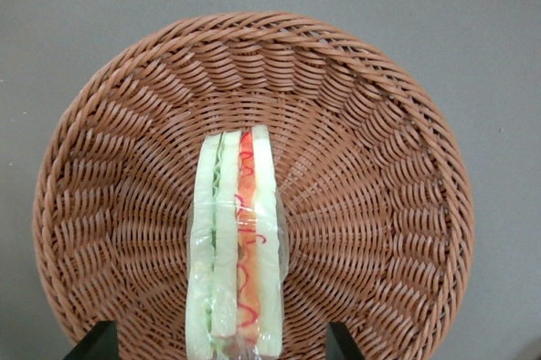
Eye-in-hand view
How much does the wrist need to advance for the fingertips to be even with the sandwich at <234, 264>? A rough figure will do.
1 inch
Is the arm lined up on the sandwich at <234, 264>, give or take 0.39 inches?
No
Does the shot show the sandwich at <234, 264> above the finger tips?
Yes
